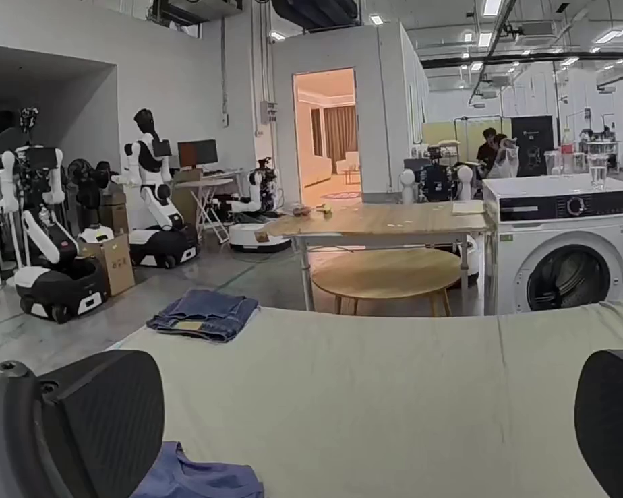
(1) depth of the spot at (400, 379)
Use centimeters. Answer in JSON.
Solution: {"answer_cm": 78.4}
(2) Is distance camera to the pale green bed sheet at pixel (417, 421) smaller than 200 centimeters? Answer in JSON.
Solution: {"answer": true}
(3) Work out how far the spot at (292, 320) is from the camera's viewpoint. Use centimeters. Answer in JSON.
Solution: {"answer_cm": 113.6}
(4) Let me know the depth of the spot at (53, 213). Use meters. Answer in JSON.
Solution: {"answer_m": 2.563}
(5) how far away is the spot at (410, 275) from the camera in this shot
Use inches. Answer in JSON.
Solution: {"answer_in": 70.3}
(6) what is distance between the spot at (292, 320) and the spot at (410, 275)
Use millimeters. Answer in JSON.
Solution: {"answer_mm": 837}
